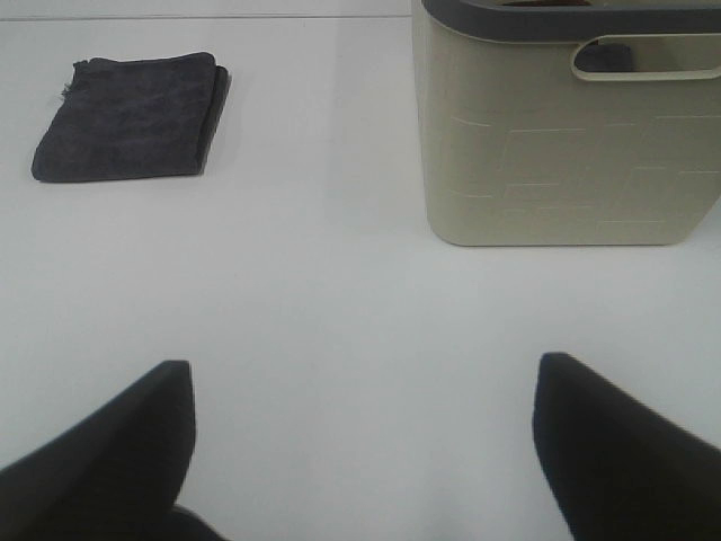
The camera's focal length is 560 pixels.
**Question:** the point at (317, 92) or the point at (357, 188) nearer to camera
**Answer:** The point at (357, 188)

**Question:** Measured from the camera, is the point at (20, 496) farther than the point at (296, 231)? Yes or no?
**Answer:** No

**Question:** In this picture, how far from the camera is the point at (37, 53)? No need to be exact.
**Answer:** 65 cm

